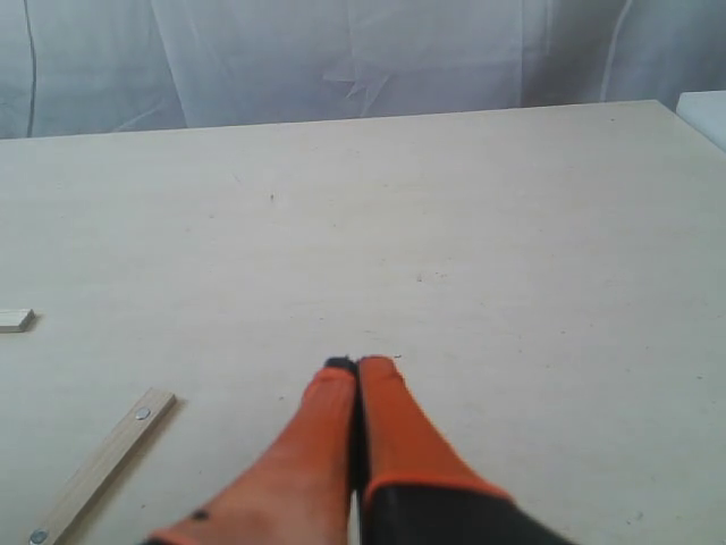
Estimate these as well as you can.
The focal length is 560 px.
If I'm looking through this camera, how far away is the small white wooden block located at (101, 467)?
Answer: 0.304 m.
